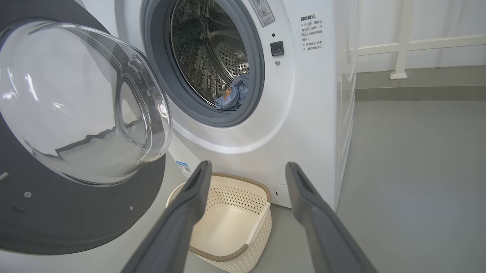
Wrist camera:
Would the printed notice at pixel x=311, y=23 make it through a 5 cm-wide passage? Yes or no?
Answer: Yes.
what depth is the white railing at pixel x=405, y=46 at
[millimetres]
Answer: 784 mm.
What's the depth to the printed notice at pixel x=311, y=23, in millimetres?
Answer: 251 mm.
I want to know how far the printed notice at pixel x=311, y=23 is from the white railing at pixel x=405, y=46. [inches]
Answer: 33.4 in.
